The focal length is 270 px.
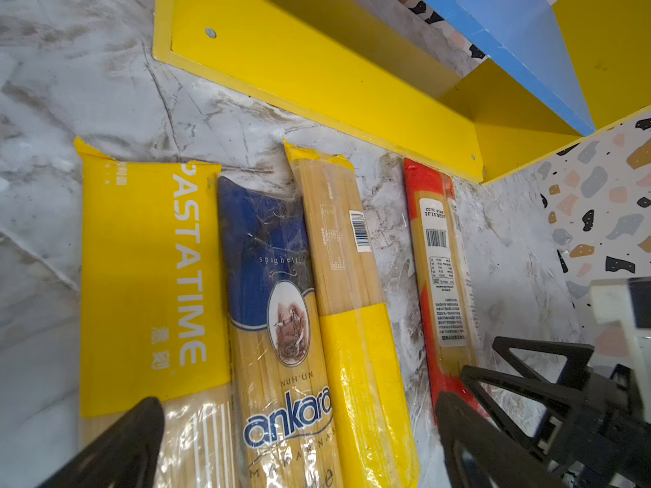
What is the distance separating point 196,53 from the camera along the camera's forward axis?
0.751 feet

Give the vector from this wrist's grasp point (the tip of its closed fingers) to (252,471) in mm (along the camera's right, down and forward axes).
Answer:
(-35, 71, 63)

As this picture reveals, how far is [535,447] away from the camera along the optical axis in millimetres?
214

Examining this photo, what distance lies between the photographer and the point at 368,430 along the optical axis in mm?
209

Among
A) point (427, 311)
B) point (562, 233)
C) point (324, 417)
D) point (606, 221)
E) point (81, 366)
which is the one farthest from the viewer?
point (562, 233)

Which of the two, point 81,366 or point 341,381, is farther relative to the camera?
point 341,381

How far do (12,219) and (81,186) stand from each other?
0.125ft

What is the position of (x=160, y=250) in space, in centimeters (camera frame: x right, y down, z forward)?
(-10.2, 0.4, 16.0)

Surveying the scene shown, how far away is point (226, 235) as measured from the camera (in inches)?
7.29

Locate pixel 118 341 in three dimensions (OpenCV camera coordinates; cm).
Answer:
(-11.2, 4.9, 13.7)

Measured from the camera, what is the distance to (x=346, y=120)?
321mm

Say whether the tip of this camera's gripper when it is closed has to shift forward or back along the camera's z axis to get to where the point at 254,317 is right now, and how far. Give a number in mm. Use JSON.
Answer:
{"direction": "forward", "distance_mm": 86}

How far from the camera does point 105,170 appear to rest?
15.9cm

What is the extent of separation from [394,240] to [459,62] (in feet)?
1.516

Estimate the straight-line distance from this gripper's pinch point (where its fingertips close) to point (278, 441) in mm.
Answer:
96

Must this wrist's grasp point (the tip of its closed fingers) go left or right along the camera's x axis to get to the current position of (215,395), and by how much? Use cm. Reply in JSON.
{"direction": "left", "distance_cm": 5.8}

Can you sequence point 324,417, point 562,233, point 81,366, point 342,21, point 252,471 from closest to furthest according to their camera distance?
point 81,366
point 252,471
point 324,417
point 342,21
point 562,233

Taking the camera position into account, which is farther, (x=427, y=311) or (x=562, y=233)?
(x=562, y=233)

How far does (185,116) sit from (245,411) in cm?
21.4

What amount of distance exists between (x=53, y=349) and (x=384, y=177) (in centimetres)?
33.7

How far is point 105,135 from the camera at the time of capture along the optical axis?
0.600 ft

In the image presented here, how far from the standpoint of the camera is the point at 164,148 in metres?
0.204

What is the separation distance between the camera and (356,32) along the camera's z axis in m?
0.376

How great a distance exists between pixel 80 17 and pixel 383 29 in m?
0.369

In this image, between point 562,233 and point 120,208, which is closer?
point 120,208

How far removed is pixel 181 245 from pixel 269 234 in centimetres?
6.1

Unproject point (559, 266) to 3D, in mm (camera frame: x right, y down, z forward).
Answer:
(484, 47, 617)
